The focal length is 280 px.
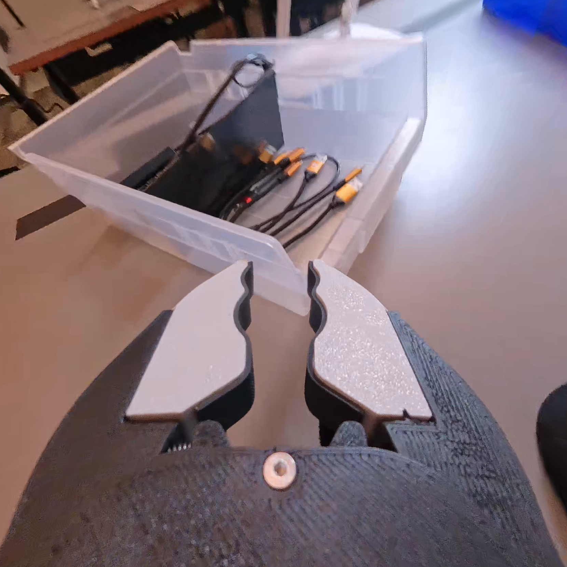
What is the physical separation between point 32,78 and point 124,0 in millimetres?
3489

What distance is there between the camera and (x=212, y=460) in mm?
51

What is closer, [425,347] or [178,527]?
[178,527]

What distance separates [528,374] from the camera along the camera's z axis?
166mm

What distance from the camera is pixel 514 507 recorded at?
49 millimetres

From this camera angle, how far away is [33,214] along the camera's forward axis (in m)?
0.363

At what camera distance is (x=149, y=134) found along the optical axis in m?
0.330

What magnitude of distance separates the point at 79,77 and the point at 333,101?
1.551m

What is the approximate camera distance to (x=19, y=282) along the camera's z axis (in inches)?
11.56

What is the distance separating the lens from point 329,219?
0.846 feet

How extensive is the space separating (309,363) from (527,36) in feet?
1.855

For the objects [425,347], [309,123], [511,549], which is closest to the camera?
[511,549]

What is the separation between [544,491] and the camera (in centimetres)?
13.7

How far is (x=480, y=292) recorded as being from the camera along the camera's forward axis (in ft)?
0.648

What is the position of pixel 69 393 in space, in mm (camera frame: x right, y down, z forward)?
(-165, 85, 212)

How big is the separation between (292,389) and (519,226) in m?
0.219

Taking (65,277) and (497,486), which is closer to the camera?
(497,486)

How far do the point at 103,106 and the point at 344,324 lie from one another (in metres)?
0.354

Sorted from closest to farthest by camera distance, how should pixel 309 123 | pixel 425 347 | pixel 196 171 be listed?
1. pixel 425 347
2. pixel 196 171
3. pixel 309 123

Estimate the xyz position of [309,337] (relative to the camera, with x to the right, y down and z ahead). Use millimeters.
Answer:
(19, 40, 203)

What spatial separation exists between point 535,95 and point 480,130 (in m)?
0.085

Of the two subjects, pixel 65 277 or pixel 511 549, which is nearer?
pixel 511 549

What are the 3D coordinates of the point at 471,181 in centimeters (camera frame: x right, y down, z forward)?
(17.4, -9.4, 25.5)
